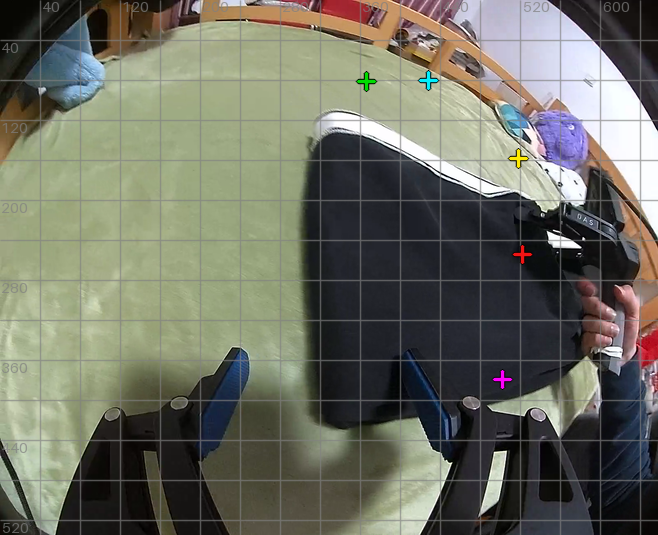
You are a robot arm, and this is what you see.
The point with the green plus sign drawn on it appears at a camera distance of 16 in.
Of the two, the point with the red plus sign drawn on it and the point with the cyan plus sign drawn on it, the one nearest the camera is the point with the red plus sign drawn on it.
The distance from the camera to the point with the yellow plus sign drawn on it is 21 in.
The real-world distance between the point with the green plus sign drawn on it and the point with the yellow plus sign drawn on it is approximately 21 in.
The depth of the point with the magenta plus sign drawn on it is 6 in.
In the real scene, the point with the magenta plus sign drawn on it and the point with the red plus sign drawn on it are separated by 6 in, point to point.
